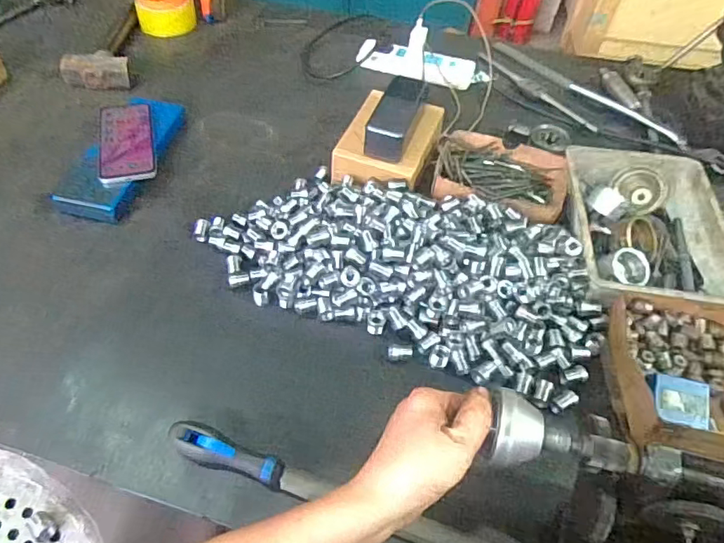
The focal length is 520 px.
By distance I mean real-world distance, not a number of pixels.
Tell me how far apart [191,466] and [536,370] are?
0.37 m

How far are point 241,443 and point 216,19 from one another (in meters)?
0.90

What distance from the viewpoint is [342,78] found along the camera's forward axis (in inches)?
36.23

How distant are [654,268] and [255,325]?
0.50 metres

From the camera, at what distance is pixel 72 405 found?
1.666ft

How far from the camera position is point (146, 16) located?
97.9 centimetres

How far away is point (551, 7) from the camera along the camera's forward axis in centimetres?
227.8

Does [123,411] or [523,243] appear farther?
[523,243]

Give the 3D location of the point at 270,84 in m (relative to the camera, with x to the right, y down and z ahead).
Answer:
(-0.164, -0.332, 0.914)

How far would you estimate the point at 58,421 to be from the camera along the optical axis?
1.658 ft

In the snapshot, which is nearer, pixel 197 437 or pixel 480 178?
pixel 197 437

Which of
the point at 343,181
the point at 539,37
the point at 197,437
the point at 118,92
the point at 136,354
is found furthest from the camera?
the point at 539,37

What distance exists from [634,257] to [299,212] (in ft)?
1.31

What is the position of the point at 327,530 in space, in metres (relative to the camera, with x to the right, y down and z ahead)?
(-0.022, 0.160, 0.321)

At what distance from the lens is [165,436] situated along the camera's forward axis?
502 millimetres

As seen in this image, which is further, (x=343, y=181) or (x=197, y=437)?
(x=343, y=181)

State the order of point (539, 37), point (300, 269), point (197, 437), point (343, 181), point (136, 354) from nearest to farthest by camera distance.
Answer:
1. point (197, 437)
2. point (136, 354)
3. point (300, 269)
4. point (343, 181)
5. point (539, 37)

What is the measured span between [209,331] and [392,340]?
0.685ft

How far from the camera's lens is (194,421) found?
0.50m

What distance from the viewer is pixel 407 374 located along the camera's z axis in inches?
22.28

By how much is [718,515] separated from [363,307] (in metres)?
0.36

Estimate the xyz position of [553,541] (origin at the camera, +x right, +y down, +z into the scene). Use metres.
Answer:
(0.167, 0.238, 0.472)

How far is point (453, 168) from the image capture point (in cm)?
74.8
